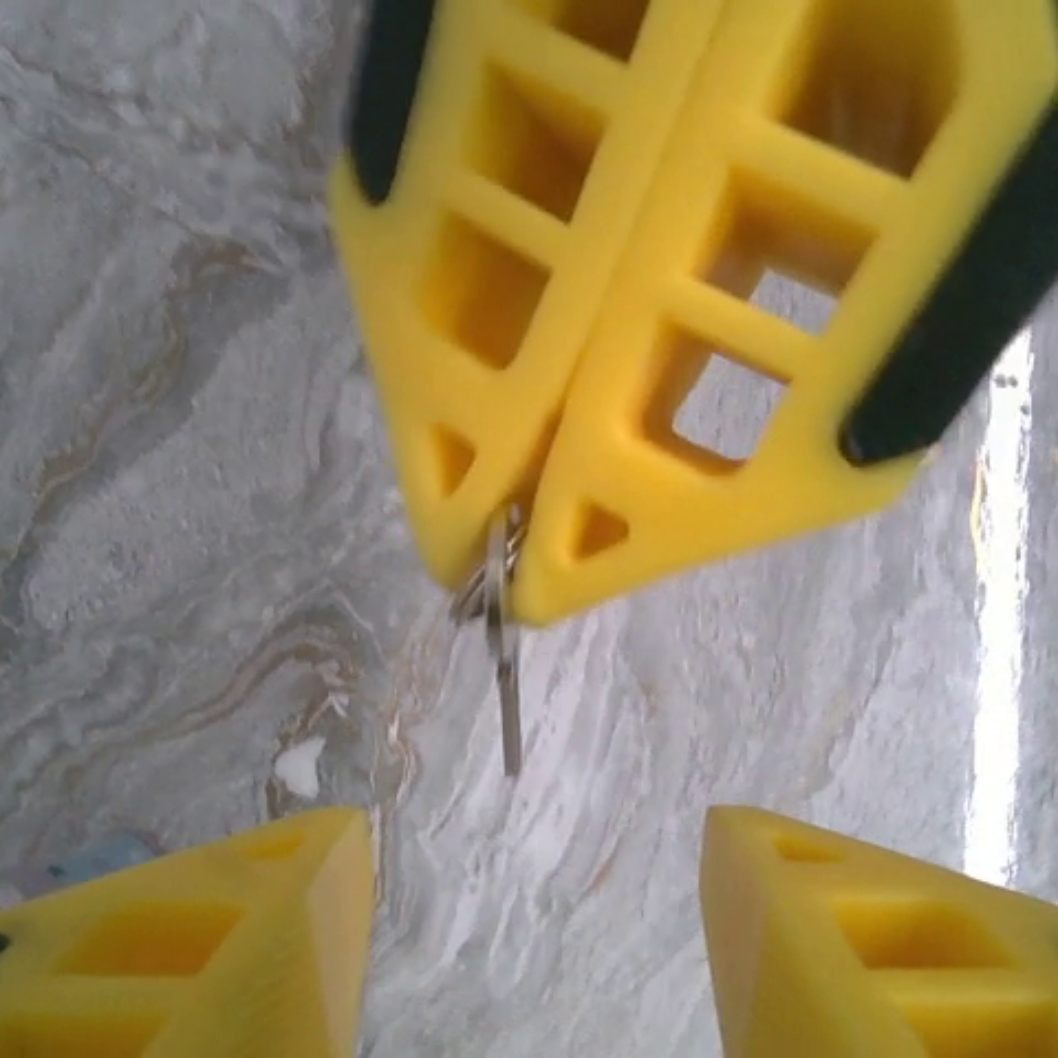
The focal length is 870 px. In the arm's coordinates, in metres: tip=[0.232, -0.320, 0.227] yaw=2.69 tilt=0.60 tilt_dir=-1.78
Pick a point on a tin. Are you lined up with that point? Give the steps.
Tin: pixel (89, 851)
Where the gripper would land, going straight down: (636, 710)
Gap right in the image ≈ -0.181 m
Gap up in the image ≈ -0.046 m
Image right, in the arm's axes = (cos(yaw), sin(yaw)) = (cos(2.69), sin(2.69)) = (-0.900, 0.436)
Image up, in the arm's axes = (-sin(yaw), cos(yaw)) = (-0.436, -0.900)
Move = gap right · image right + gap up · image up = -0.181 · (-0.900, 0.436) + (-0.046) · (-0.436, -0.900) = (0.183, -0.038) m
Target = tip + move = (0.232, -0.320) + (0.183, -0.038) = (0.415, -0.358) m
Length of the move = √(0.183² + (-0.038)²) = 0.187 m
Lined up (within 0.02 m)? 0.187 ≥ 0.02, so no
